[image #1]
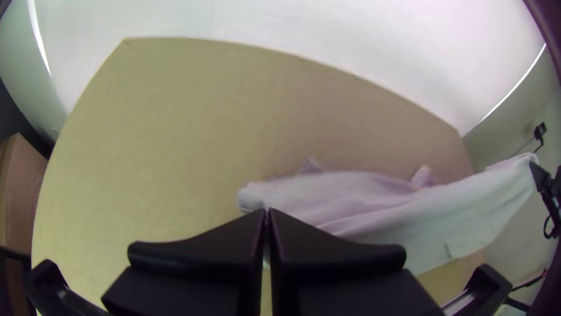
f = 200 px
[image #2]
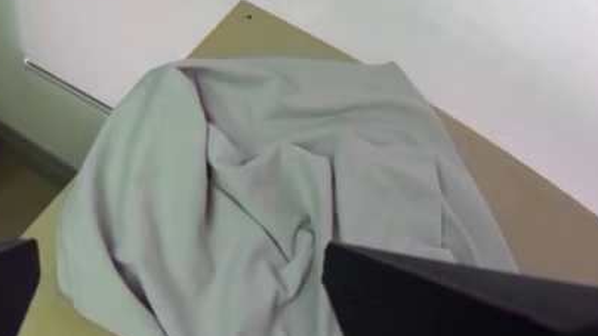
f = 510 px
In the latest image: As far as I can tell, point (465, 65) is 59.9 cm from the camera.
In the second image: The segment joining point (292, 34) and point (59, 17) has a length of 47.5 cm.
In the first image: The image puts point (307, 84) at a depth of 37.3 cm.
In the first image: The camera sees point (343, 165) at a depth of 30.4 cm.
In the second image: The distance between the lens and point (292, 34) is 61.7 cm.
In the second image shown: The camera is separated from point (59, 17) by 81.7 cm.
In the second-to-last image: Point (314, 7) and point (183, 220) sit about 45.0 cm from each other.
